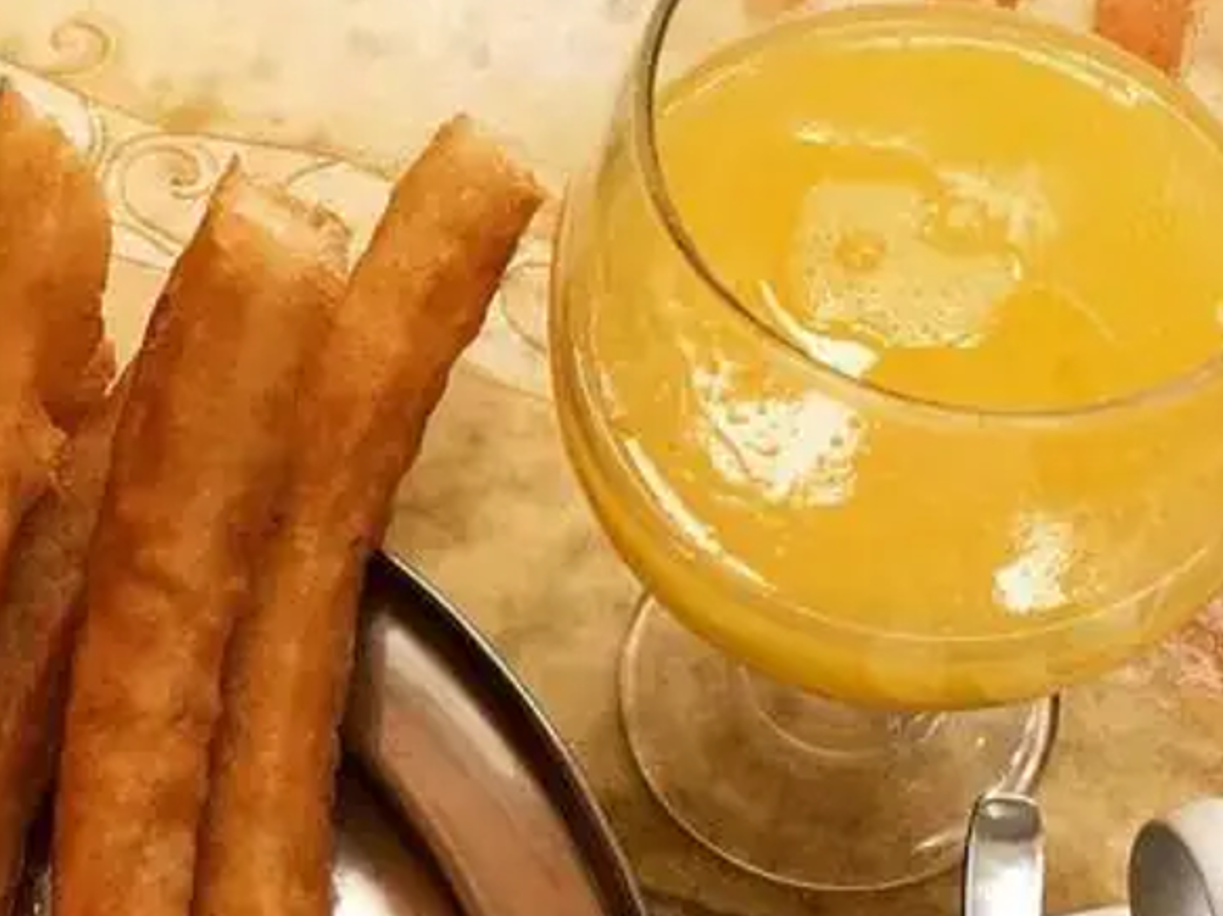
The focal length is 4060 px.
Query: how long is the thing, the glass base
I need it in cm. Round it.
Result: 6cm
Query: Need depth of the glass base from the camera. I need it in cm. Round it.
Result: 58cm
